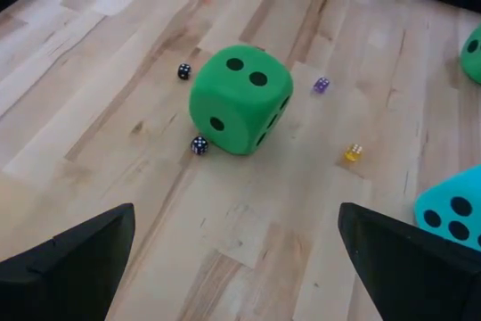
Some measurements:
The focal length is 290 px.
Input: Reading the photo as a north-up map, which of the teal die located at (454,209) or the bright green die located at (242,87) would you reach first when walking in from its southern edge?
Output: the teal die
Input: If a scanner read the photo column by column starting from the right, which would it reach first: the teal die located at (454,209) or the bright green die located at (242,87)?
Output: the teal die
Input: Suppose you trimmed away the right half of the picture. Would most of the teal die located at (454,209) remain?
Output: no
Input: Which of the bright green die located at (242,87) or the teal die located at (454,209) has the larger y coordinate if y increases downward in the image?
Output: the teal die
